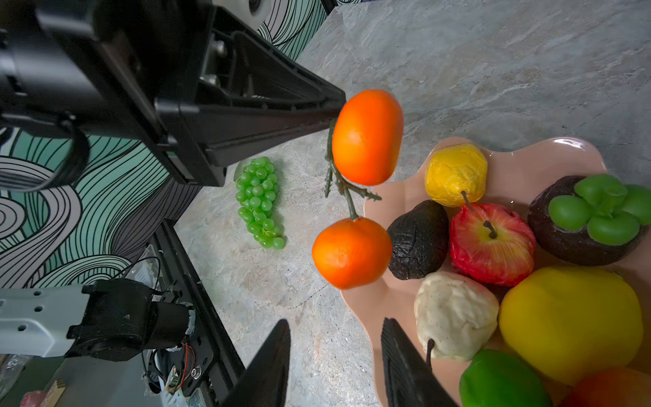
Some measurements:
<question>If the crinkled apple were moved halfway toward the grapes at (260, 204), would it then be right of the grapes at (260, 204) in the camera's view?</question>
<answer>yes</answer>
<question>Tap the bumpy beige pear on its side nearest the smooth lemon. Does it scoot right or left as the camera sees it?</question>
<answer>left</answer>
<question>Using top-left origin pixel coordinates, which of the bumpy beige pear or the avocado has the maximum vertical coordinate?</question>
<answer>the bumpy beige pear</answer>
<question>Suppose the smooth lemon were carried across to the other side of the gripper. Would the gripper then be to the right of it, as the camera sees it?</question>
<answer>yes</answer>
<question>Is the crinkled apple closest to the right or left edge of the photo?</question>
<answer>right</answer>
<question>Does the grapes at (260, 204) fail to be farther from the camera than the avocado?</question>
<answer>no</answer>
